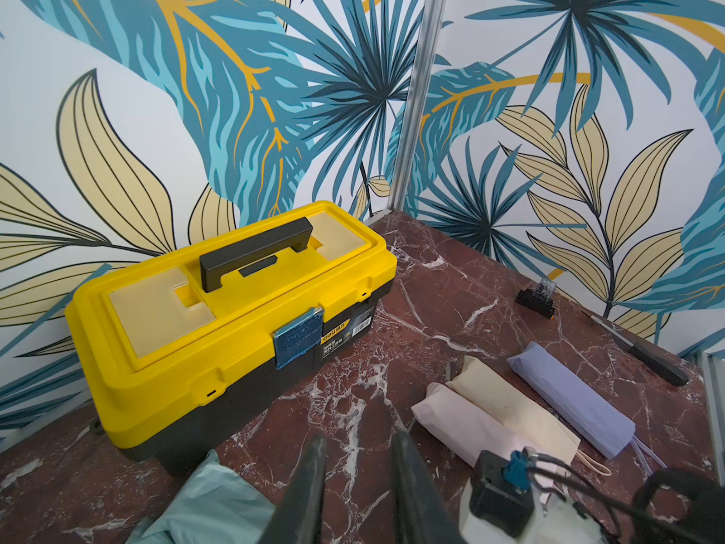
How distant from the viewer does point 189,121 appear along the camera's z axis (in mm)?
387

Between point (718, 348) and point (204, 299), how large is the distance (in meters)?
0.917

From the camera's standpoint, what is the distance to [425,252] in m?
0.739

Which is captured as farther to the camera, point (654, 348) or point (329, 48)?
point (654, 348)

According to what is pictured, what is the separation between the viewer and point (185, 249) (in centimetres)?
35.8

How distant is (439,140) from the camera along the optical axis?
77.2cm

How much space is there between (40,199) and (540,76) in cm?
78.6

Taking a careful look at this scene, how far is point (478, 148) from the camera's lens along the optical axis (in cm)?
71.9

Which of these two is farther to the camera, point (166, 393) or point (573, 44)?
point (573, 44)

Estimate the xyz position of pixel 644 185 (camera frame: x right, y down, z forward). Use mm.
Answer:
(517, -149, 563)

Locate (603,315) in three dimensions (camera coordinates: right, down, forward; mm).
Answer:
(552, 93, 703)

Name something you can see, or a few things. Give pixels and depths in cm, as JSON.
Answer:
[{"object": "sleeved pink umbrella", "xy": [466, 424], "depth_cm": 40.2}]

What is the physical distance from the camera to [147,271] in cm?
32.7

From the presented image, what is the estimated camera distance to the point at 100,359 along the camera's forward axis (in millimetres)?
251

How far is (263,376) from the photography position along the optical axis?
0.347 m

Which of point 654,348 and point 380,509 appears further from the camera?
point 654,348

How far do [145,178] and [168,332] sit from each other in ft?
0.679

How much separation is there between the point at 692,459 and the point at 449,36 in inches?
32.46
